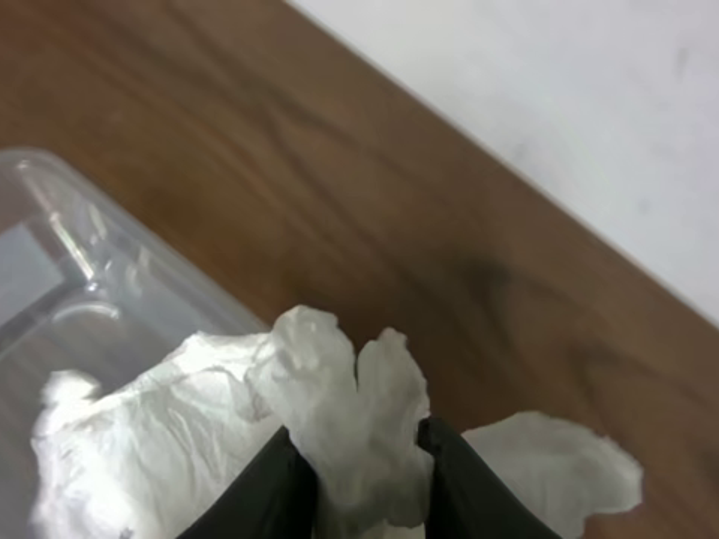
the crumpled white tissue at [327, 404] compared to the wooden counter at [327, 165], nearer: the crumpled white tissue
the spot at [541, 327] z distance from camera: 33 cm
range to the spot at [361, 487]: 8 cm
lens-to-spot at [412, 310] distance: 31 cm
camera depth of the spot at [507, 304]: 33 cm
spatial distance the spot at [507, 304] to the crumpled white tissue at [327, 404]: 26 cm
